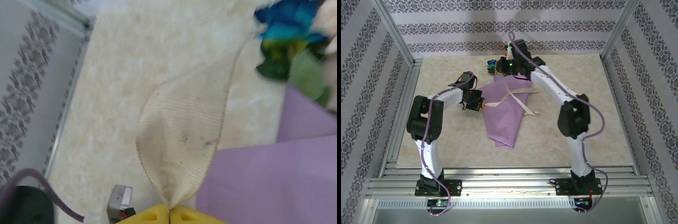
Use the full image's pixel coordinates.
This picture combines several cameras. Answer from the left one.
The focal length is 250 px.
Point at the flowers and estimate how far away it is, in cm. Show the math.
Location: (284, 22)
Endpoints: (257, 19), (313, 19)
Span in the image = 313 - 257 = 56 px
Real span ~ 5.6 cm
Depth = focal length * real span / span in the image = 250 * 5.6 / 56 = 25.0 cm
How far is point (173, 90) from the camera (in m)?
0.10
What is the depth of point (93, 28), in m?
0.58
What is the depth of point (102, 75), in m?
0.51
